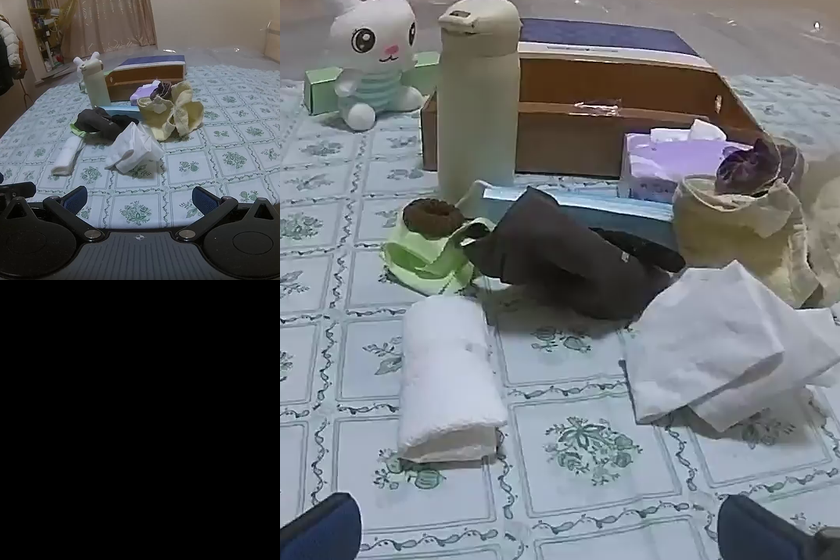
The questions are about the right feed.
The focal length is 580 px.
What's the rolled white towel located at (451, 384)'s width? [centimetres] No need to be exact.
I'd estimate 6 cm.
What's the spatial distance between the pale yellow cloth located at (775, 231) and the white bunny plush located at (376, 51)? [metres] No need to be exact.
Looks like 0.48 m.
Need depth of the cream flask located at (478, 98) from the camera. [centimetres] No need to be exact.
Roughly 42 cm from the viewpoint.
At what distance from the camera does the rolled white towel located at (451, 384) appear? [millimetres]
That's 311 mm.
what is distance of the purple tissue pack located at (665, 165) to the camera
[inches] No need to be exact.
The depth is 17 in.
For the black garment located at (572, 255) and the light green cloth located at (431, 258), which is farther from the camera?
The light green cloth sits farther back.
